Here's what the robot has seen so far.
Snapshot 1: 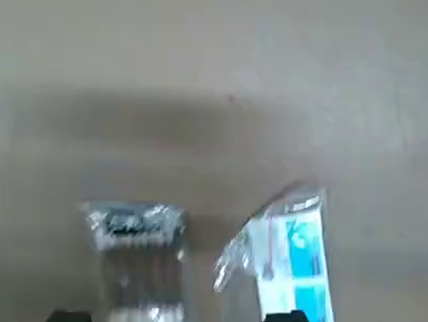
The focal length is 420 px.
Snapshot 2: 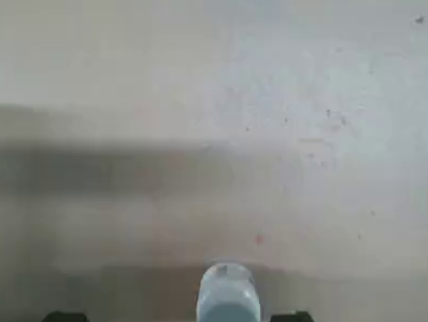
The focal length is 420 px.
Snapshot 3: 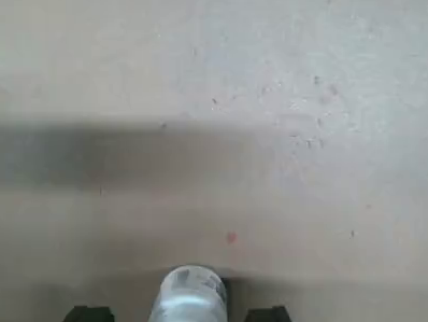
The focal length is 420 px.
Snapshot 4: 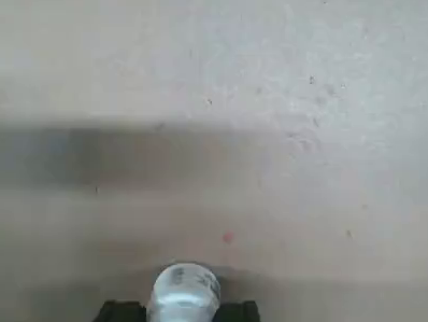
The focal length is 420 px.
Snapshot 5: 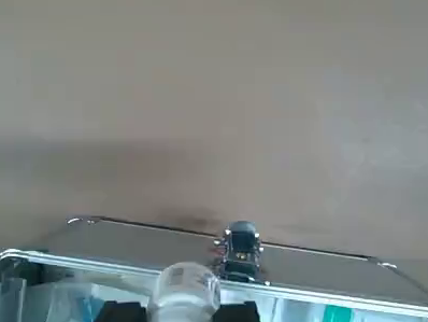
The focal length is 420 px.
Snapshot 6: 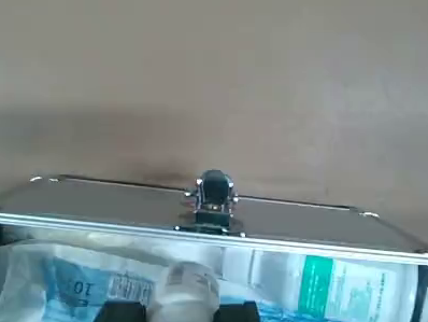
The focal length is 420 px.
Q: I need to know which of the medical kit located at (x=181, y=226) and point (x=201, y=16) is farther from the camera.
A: Point (x=201, y=16)
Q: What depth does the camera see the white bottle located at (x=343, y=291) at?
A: 209 millimeters
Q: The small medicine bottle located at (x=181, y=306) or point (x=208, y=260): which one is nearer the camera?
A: The small medicine bottle located at (x=181, y=306)
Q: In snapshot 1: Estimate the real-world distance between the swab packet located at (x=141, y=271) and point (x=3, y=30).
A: 205 millimeters
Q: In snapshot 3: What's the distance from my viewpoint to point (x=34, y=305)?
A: 198 millimeters
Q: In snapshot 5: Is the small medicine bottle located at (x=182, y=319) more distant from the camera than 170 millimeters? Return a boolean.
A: False
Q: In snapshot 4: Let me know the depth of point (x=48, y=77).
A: 189 millimeters
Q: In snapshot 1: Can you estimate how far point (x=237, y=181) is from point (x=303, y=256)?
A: 74 millimeters
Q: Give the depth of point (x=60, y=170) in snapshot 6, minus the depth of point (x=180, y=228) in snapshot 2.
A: 65 millimeters
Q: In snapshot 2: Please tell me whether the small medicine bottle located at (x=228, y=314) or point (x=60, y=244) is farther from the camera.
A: Point (x=60, y=244)
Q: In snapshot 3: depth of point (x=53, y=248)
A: 195 millimeters
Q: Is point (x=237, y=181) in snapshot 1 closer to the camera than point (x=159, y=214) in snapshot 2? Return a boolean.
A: False
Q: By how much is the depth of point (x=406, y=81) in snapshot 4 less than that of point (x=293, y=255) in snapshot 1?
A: 116 millimeters
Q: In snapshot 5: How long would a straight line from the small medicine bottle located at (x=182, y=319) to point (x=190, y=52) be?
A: 237 millimeters
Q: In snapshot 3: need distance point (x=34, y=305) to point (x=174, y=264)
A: 73 millimeters
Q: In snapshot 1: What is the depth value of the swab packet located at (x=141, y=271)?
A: 315 millimeters
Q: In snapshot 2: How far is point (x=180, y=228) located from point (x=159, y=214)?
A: 14 millimeters
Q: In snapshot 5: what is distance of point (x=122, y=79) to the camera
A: 325 millimeters
